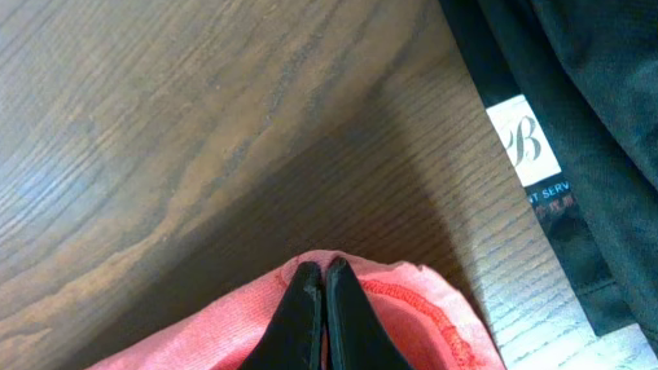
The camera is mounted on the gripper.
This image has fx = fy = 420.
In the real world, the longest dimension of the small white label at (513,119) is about 3.6 centimeters.
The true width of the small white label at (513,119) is 1.6 centimeters.
